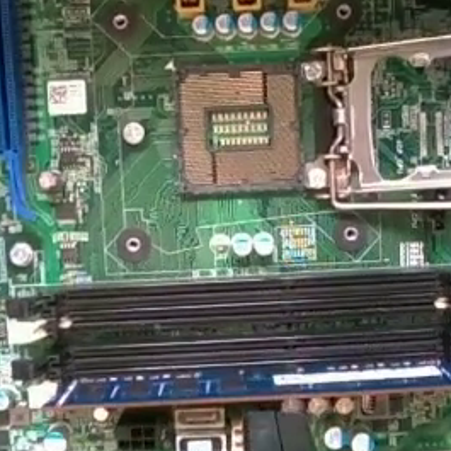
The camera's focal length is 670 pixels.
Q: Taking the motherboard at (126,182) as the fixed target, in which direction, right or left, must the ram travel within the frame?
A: left
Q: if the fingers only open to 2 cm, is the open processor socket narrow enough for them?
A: no
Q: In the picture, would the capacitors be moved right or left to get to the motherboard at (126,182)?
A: left
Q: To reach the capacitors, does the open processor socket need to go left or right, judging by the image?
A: right
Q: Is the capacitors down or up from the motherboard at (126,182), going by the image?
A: down
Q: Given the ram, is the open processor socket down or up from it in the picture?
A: up
